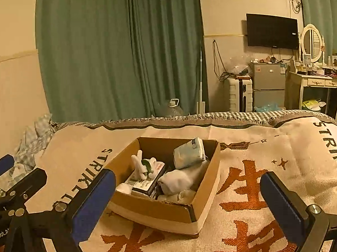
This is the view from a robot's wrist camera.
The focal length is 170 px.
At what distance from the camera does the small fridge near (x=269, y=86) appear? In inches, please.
The small fridge near (x=269, y=86) sits about 69.1 in away.

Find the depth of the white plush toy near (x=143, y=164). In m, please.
It's about 0.372 m away.

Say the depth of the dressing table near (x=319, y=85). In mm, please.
Around 1591 mm.

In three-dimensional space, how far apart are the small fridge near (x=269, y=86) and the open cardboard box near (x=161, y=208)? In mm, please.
Around 1860 mm, point to point.

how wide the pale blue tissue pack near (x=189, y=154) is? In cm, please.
roughly 5.2 cm

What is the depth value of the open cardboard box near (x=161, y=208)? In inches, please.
9.4 in, roughly.

